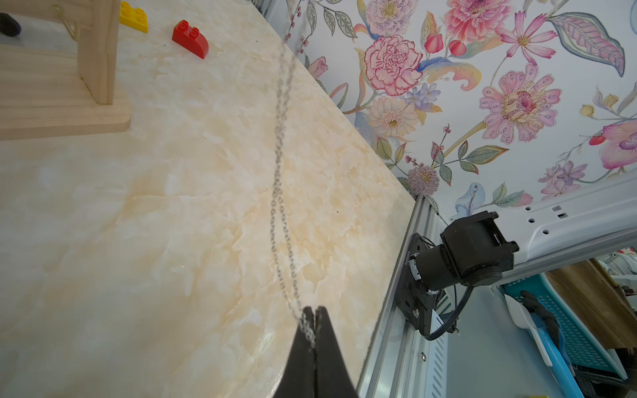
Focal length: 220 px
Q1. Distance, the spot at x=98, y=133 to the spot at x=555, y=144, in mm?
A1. 800 millimeters

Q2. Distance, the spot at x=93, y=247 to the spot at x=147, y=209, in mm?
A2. 45 millimeters

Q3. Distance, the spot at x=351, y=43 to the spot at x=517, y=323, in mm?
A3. 826 millimeters

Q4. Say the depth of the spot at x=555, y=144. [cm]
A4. 50.0 centimeters

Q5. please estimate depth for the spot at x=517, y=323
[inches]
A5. 22.5 inches

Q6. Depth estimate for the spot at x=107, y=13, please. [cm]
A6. 16.9 centimeters

